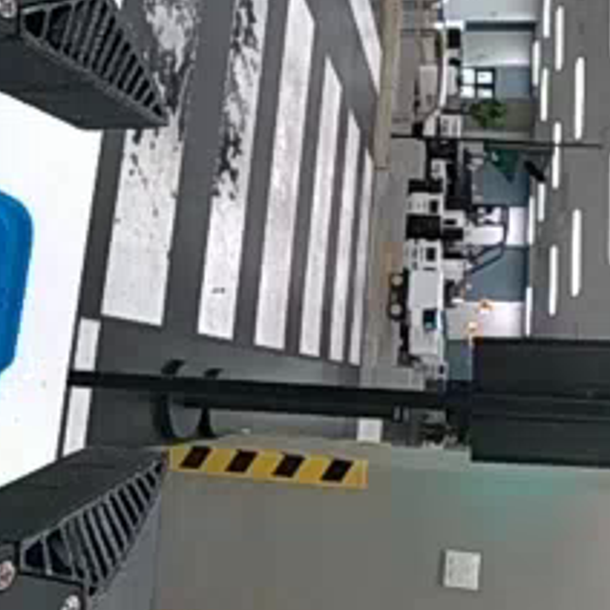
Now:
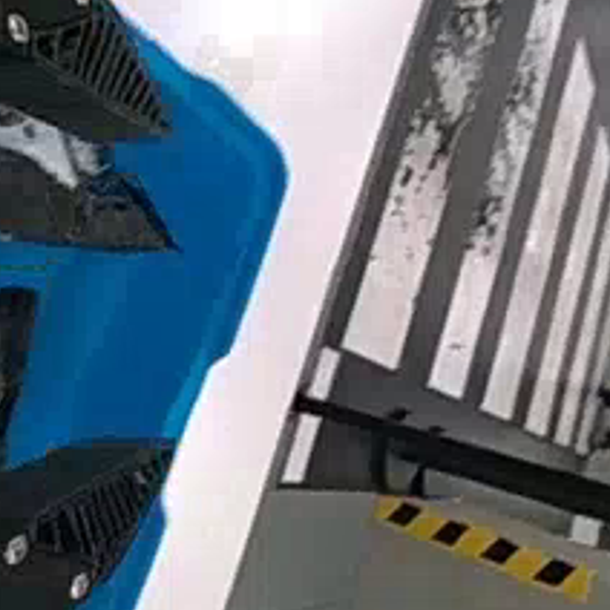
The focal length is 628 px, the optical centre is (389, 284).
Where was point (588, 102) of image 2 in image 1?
[310, 36]
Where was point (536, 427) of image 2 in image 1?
[309, 349]
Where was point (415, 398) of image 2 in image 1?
[187, 348]
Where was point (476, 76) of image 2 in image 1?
[193, 22]
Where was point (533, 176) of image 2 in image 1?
[268, 115]
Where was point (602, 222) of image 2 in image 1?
[342, 149]
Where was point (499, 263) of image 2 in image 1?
[246, 204]
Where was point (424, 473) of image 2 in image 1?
[209, 414]
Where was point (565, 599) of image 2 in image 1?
[348, 490]
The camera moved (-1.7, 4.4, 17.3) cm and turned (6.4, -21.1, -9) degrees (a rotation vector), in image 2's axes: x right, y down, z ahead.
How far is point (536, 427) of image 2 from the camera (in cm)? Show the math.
In image 1: (309, 349)
Lens distortion: small
Corrected for the turn = (309, 349) rotated by (-6.4, 21.1, 9) degrees = (528, 428)
Shift in x = 528 - 536 = -8 px, too small to triangulate
Depth by eye ≈ 426.3 cm
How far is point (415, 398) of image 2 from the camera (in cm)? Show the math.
In image 1: (187, 348)
Lens distortion: small
Corrected for the turn = (187, 348) rotated by (-6.4, 21.1, 9) degrees = (410, 402)
Shift in x = 410 - 415 = -5 px, too small to triangulate
Depth by eye ≈ 252.2 cm
